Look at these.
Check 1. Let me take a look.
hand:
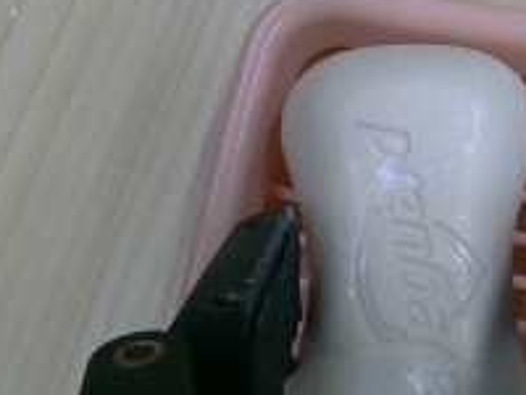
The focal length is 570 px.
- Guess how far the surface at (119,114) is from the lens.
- 7 inches
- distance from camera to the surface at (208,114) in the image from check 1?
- 6 inches
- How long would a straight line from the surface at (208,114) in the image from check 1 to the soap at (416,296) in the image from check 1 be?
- 4 inches
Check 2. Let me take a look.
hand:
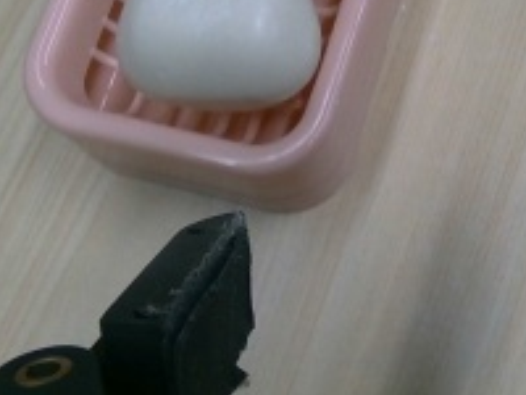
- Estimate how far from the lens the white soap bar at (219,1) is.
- 5 inches
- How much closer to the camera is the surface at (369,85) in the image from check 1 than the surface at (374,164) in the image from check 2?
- 3 inches
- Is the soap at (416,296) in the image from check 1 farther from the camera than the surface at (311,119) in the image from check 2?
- no
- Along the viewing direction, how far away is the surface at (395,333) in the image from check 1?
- 3 inches
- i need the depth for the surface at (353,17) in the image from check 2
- 6 inches
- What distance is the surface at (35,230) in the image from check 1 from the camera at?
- 7 inches
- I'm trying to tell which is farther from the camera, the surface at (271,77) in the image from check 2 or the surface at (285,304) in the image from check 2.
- the surface at (285,304) in the image from check 2
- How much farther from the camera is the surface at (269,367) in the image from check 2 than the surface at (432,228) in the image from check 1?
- 3 inches
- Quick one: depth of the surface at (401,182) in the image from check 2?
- 6 inches
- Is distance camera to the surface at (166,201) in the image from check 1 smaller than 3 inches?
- no
